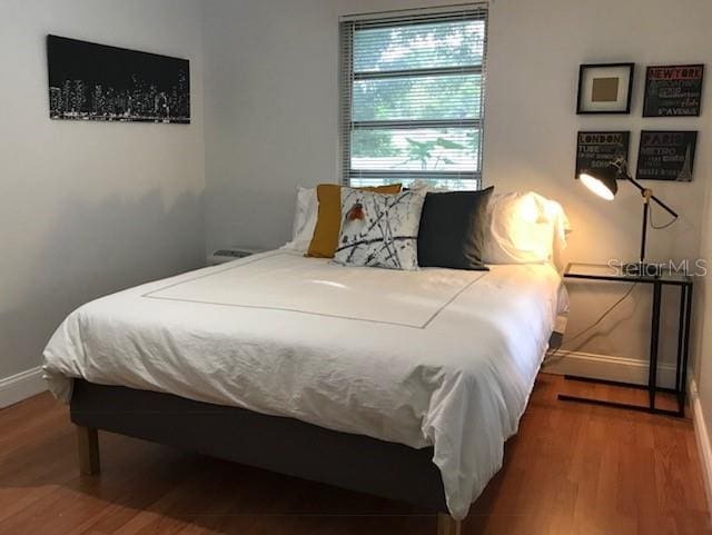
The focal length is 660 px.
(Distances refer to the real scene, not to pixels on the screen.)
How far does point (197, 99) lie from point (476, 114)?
1.79m

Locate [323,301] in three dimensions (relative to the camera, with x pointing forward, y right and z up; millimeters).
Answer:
(2334, -117, -123)

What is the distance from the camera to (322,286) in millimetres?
2613

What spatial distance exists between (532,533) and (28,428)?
2.14 meters

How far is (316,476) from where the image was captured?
2049 millimetres

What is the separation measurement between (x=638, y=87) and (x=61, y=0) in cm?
285

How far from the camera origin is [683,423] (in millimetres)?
2955

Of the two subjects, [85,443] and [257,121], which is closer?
[85,443]

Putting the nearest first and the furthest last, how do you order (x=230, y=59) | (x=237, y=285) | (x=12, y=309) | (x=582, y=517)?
(x=582, y=517) < (x=237, y=285) < (x=12, y=309) < (x=230, y=59)

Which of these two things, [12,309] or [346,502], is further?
[12,309]

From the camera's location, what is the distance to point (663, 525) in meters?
2.15

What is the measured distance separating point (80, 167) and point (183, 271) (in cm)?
103

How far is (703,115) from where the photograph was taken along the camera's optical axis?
309 centimetres

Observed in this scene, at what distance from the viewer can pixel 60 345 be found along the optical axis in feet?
7.57

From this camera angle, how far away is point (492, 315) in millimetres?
2215

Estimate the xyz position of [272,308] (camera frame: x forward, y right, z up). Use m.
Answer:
(2.23, -0.28, -0.14)

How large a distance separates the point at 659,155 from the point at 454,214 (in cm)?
107

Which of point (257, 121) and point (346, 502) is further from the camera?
point (257, 121)

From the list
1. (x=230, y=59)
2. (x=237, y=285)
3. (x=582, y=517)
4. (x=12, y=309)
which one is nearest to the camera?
(x=582, y=517)

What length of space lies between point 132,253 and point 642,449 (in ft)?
9.30

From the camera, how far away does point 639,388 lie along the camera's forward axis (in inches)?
133

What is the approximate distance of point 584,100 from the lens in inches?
130

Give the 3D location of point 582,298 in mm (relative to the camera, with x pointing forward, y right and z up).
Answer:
(3486, 1203, -165)
